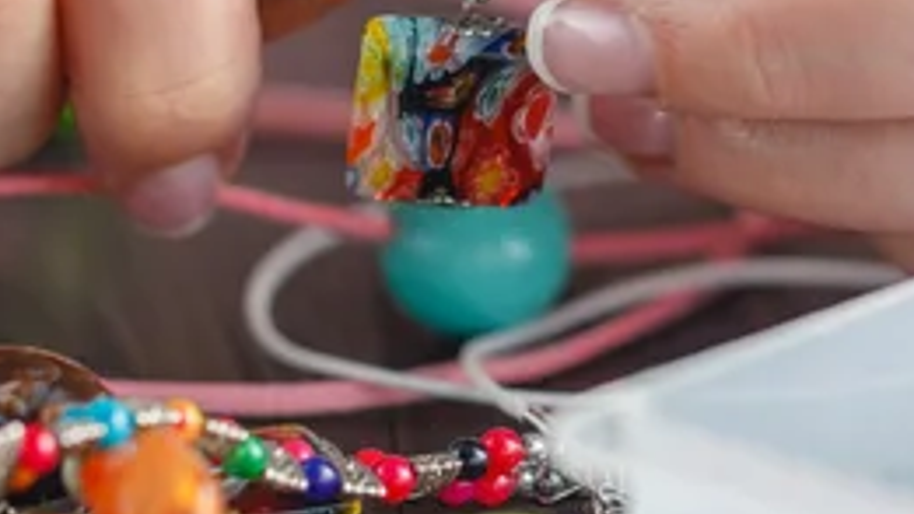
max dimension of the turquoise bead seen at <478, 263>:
1.6 centimeters.
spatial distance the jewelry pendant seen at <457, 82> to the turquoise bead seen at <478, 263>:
1.8 centimeters.
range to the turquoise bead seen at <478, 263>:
35.9 centimeters.
